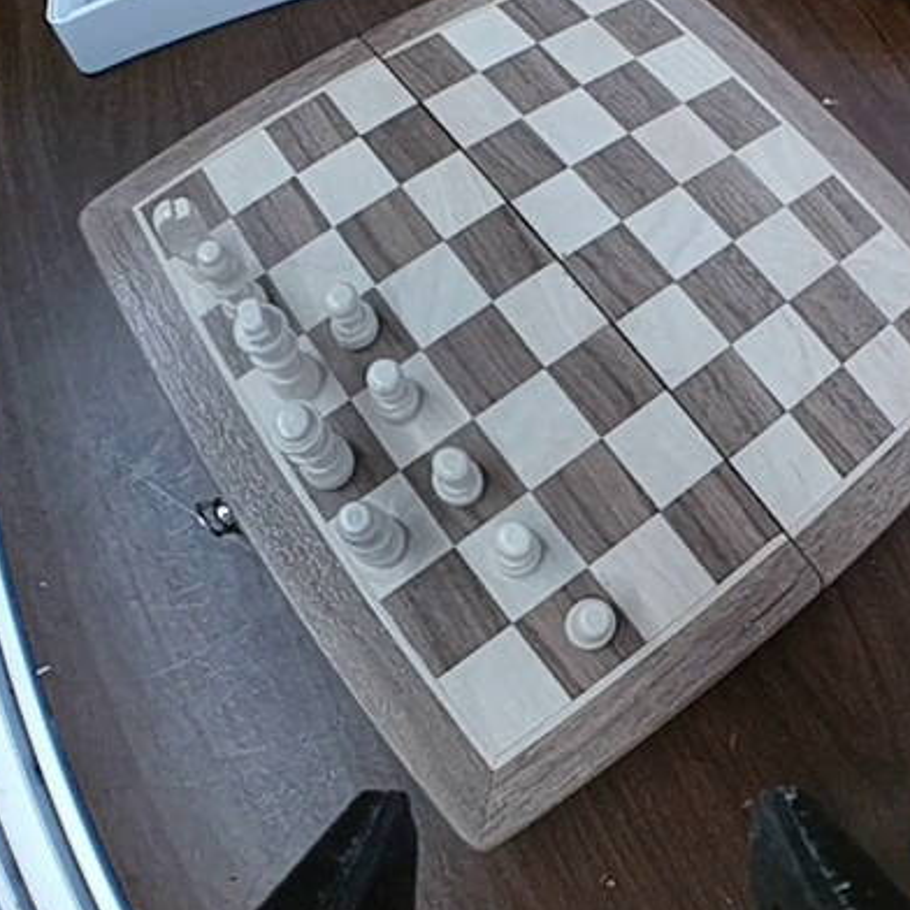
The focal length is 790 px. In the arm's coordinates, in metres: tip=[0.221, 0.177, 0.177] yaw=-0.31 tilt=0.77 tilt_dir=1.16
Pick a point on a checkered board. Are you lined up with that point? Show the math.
Checkered board: at (676, 335)
Spot straight below the gripper: (541, 750)
Error right in the picture ≈ 0.047 m
Error up in the picture ≈ 0.137 m
Picture right, in the arm's axes = (cos(yaw), sin(yaw)) = (cos(-0.31), sin(-0.31)) = (0.952, -0.305)
Picture up, in the arm's axes = (-sin(yaw), cos(yaw)) = (0.305, 0.952)
Move = error right × picture right + error up × picture up = 0.047 × (0.952, -0.305) + 0.137 × (0.305, 0.952) = (0.087, 0.116) m
New position = tip + move = (0.221, 0.177) + (0.087, 0.116) = (0.308, 0.293) m
Distance to move = √(0.087² + 0.116²) = 0.145 m
Lined up (within 0.02 m)? 0.145 ≥ 0.02, so no
